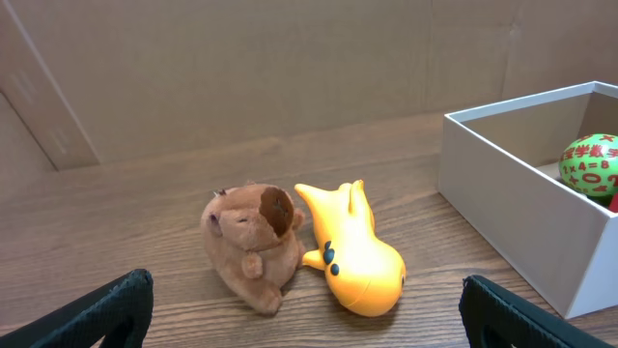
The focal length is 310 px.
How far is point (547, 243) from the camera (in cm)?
23.2
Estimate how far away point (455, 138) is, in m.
0.324
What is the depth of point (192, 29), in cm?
50.8
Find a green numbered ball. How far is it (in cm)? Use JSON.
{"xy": [589, 159], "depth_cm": 31.2}
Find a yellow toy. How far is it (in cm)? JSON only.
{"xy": [361, 264], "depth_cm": 23.6}
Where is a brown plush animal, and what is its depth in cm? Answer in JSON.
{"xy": [252, 220], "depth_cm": 24.6}
